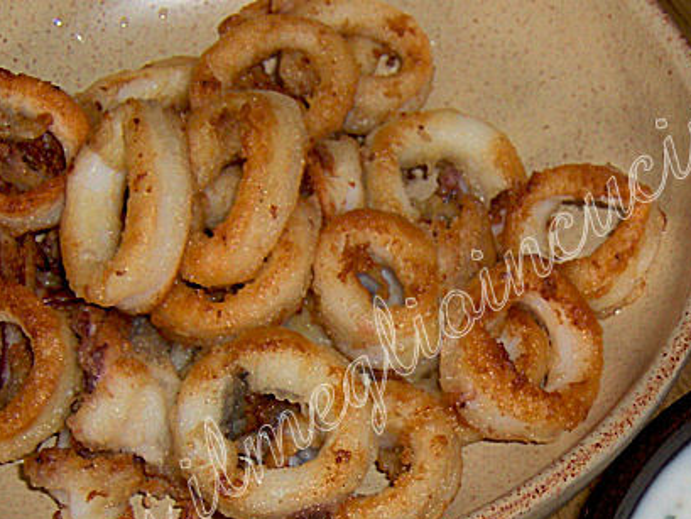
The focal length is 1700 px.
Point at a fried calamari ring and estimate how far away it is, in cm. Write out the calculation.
Location: (149, 217)
Endpoints: (112, 305), (146, 102)
Size in pixels = sqrt((146 - 112)**2 + (305 - 102)**2) = 206 px
Physical size ~ 4.8 cm
Depth = focal length * physical size / size in pixels = 1700 * 4.8 / 206 = 39.6 cm
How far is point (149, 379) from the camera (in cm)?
39.5
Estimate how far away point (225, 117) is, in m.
0.412
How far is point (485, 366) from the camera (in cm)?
39.1
